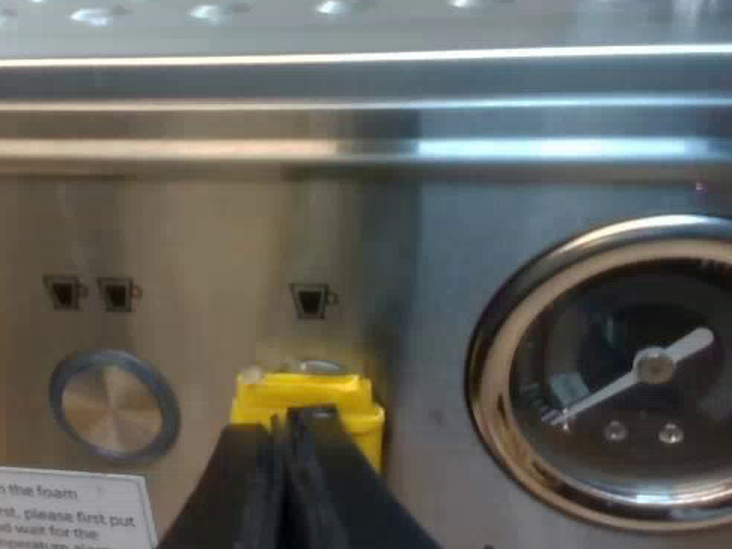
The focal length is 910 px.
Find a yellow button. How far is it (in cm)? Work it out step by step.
Location: (334, 396)
Edge pixels: (237, 380), (383, 427)
Span in pixels = √((383 − 237)² + (427 − 380)²) = 153 px
Real span ≈ 2.0 cm
Depth = focal length × real span ÷ span in pixels = 910 × 2.0 ÷ 153 = 11.9 cm
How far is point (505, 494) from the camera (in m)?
0.127
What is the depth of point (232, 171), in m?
0.111
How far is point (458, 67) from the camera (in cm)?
10.1
